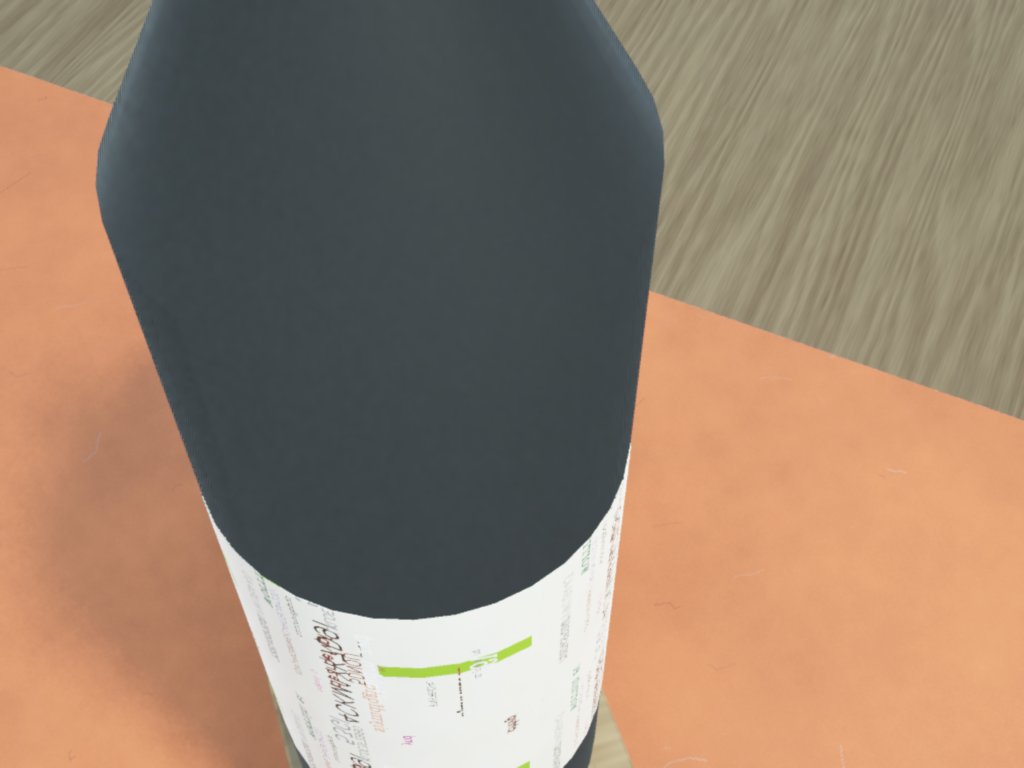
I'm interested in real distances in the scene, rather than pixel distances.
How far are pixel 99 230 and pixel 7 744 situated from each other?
239 mm

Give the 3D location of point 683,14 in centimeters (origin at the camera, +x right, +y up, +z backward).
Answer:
(27.1, 58.4, -211.1)

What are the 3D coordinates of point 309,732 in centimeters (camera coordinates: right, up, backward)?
(-4.8, -8.2, -31.6)

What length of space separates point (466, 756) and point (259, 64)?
0.608ft

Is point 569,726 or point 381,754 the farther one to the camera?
point 569,726

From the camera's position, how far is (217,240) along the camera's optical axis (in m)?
0.179

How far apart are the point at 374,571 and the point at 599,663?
0.370 ft

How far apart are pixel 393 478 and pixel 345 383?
0.025 m

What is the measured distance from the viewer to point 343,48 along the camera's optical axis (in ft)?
0.536

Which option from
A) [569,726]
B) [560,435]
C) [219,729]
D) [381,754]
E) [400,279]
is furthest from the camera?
[219,729]

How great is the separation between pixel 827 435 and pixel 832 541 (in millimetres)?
48

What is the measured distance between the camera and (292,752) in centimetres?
39.0

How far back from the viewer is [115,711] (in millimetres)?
465

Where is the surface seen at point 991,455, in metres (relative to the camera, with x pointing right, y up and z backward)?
(0.189, -0.028, -0.526)

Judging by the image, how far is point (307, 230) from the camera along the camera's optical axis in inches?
6.86

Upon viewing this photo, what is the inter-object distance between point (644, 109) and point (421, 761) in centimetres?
16.7

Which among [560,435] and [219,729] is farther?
[219,729]

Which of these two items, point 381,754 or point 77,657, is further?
point 77,657

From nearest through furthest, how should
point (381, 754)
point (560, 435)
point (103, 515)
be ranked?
point (560, 435) → point (381, 754) → point (103, 515)

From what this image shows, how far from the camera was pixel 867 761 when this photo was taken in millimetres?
453

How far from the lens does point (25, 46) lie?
2072mm

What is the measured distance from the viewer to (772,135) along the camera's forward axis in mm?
1949

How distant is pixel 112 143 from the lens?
0.643ft
